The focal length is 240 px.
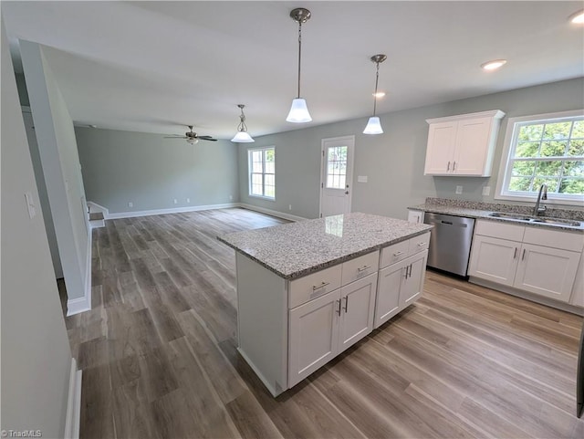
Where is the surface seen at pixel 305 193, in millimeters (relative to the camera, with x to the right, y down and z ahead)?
(341, -659, 6141)

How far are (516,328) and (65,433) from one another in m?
3.41

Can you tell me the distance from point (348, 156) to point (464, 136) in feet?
7.02

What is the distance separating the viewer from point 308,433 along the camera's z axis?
4.36 ft

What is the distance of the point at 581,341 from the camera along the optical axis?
2.33ft

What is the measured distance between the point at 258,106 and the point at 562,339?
14.8 ft

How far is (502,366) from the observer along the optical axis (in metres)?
1.80

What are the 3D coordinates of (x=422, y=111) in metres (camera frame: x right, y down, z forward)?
(2.12, -1.74, 3.85)

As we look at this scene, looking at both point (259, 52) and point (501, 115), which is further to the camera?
point (501, 115)

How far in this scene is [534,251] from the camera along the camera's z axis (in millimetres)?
2570

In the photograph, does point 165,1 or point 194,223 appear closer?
point 165,1

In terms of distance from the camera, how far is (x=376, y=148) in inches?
178

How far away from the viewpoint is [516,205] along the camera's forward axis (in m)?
3.09

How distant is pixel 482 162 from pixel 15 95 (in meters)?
4.37

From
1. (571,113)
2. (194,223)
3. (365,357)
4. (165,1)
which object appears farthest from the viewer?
(194,223)

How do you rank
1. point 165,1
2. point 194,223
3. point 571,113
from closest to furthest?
point 165,1 → point 571,113 → point 194,223

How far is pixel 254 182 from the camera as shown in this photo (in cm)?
818

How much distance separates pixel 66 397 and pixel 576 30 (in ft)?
13.7

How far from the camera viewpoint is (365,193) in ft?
15.8

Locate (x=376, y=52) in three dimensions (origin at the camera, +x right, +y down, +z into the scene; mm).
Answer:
(746, -1476, 2104)

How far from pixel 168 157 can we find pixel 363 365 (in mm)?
7584

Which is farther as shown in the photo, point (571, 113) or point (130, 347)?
point (571, 113)

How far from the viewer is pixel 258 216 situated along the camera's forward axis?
23.2 ft
